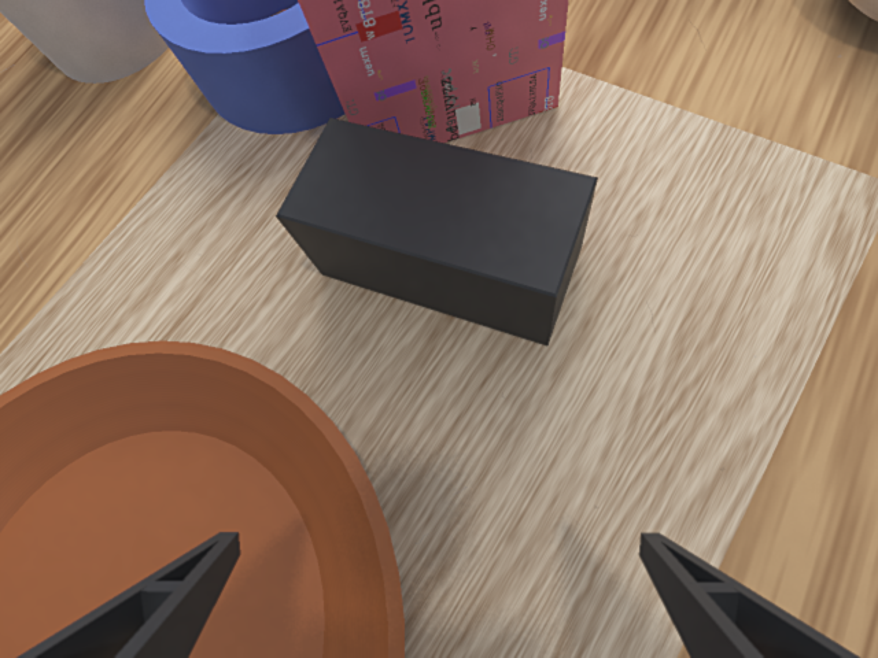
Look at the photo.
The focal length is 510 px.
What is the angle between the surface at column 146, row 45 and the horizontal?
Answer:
89°
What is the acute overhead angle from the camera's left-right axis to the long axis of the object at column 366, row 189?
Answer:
22°
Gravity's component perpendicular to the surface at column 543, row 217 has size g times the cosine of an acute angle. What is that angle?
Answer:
0°
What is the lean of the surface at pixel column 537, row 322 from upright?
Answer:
0°
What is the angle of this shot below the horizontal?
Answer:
68°
